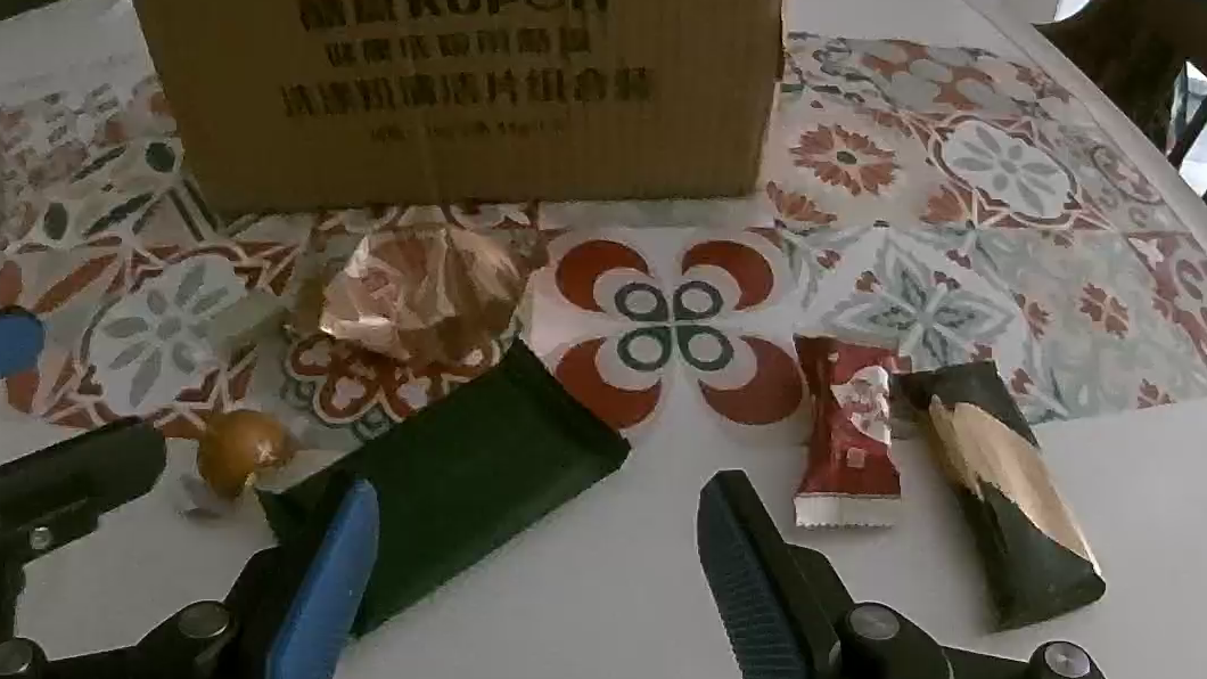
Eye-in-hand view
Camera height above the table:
17cm
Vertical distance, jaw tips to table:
5cm
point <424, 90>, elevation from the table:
5cm
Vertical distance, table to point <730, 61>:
6cm
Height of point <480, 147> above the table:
3cm
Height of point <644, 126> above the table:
4cm
